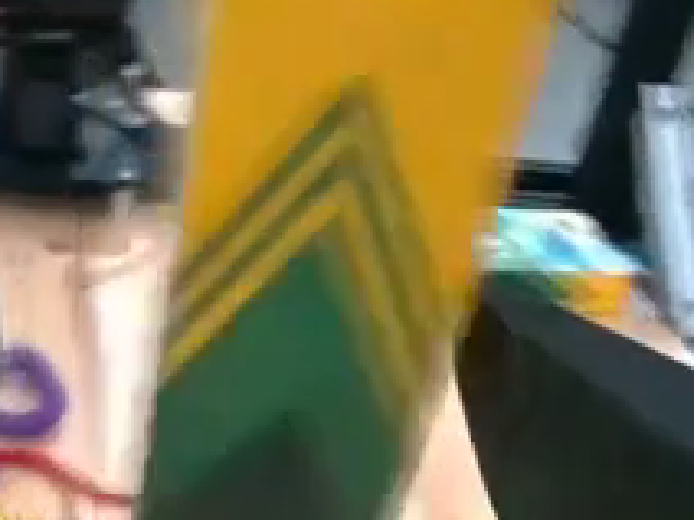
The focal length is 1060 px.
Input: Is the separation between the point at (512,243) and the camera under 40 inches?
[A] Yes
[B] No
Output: A
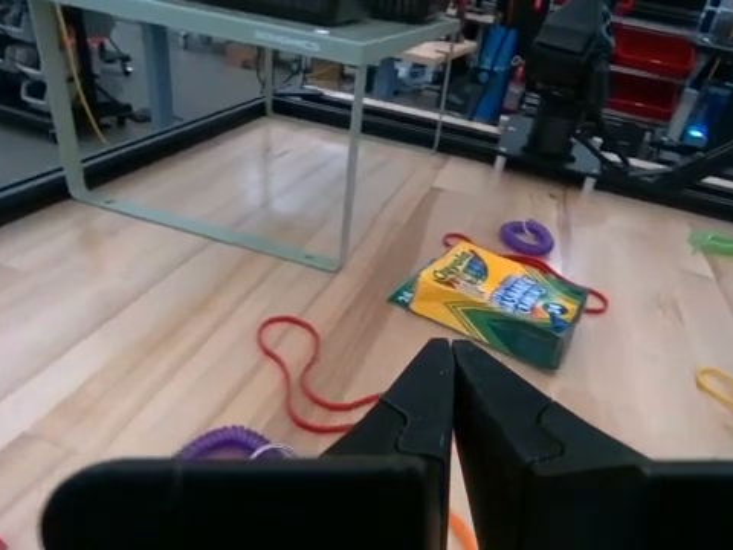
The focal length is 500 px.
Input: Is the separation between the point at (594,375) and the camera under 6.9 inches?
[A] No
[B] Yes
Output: A
